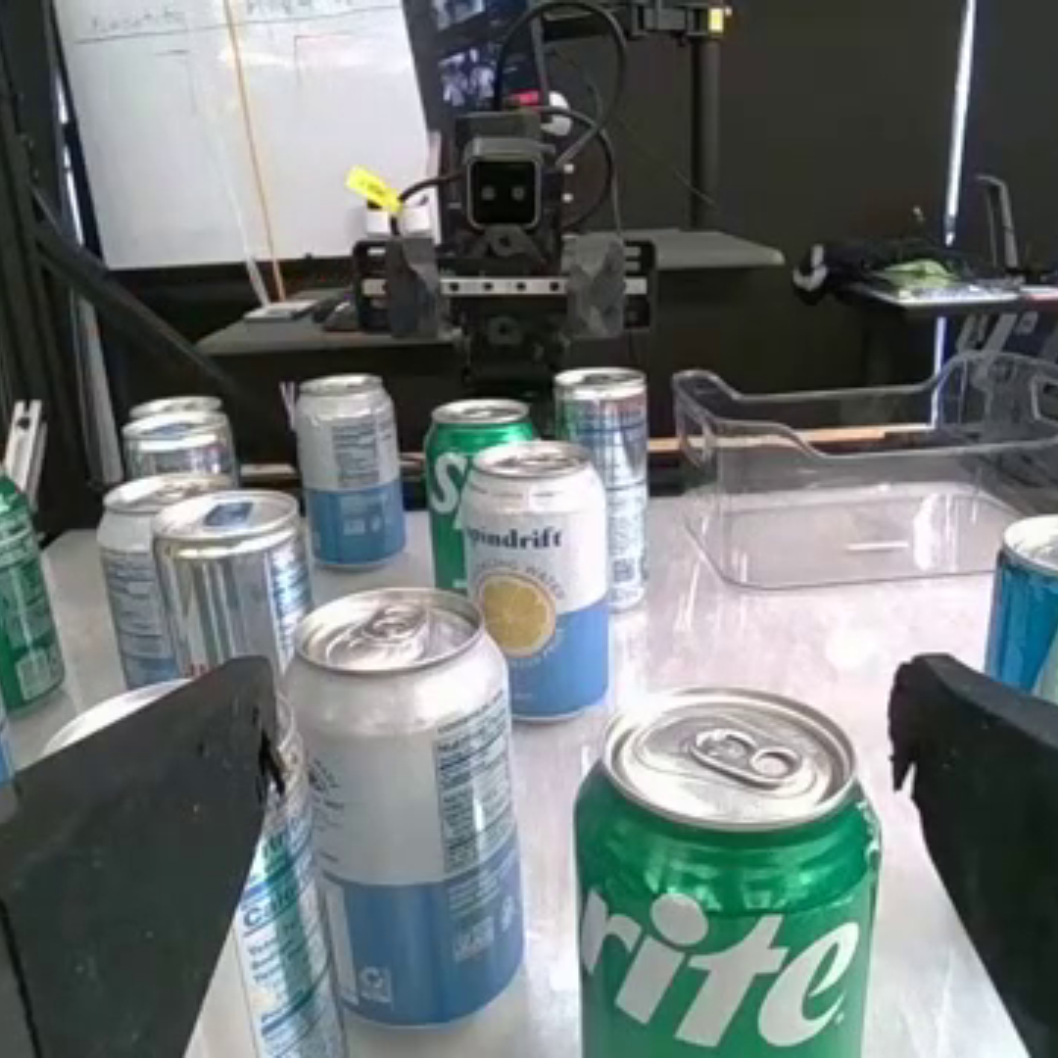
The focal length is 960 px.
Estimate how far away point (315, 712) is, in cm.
25.0
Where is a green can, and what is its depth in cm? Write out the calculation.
Position in the image: (724, 809)
Edges: (580, 872), (877, 872)
Apparent size = 877 - 580 = 297 px
Real size: about 6.0 cm
Depth = focal length * real size / apparent size = 960 * 6.0 / 297 = 19.4 cm
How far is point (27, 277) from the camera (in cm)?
70.0
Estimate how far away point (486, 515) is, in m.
0.416
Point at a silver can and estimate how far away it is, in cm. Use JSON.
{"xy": [127, 518], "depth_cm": 39.0}
